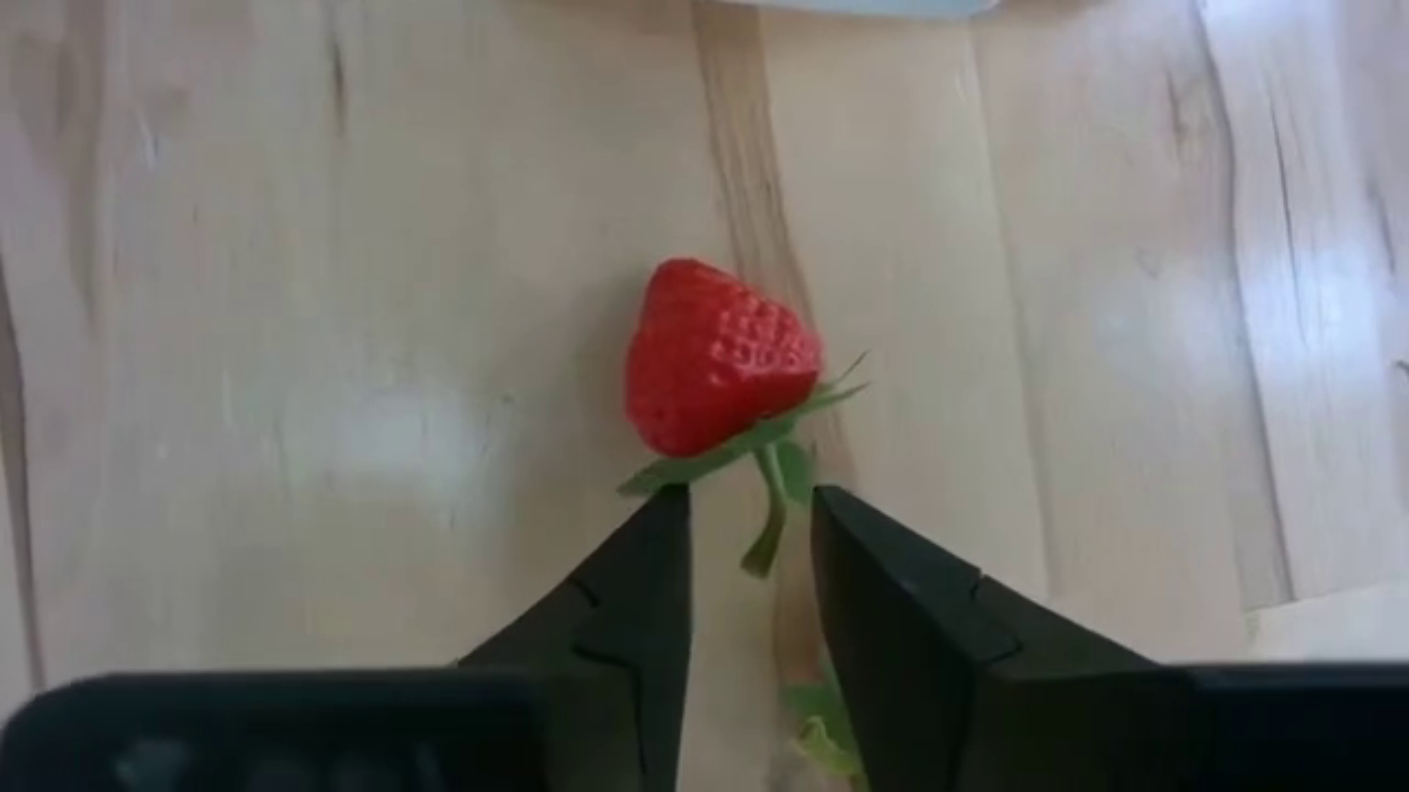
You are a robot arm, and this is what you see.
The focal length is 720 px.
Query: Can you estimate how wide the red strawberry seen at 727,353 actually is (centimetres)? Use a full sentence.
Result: Width-wise, the red strawberry seen at 727,353 comes in at 2.7 cm.
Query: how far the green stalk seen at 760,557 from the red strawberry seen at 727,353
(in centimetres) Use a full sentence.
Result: Taking depth into account, the green stalk seen at 760,557 and the red strawberry seen at 727,353 are 4.3 cm apart.
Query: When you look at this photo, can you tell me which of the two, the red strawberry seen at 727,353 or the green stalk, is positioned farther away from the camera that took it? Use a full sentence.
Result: In terms of distance to the camera, between the red strawberry seen at 727,353 and the green stalk the larger belongs to the green stalk.
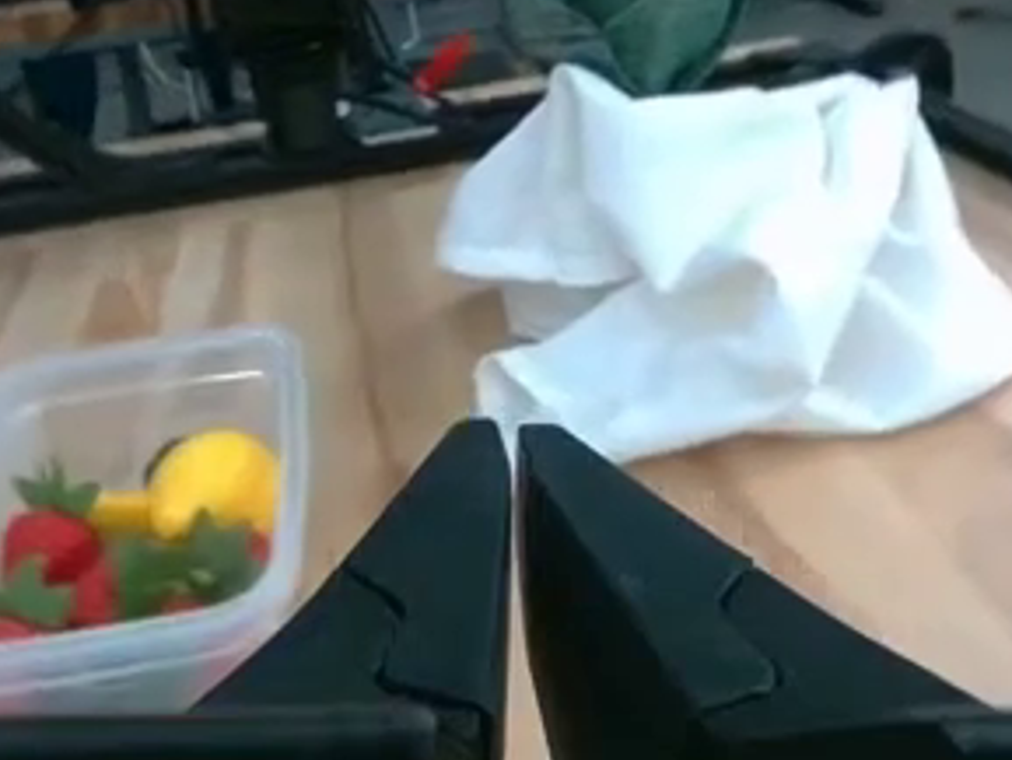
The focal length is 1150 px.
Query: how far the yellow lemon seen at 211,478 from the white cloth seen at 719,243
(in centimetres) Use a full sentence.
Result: Taking depth into account, the yellow lemon seen at 211,478 and the white cloth seen at 719,243 are 18.9 cm apart.
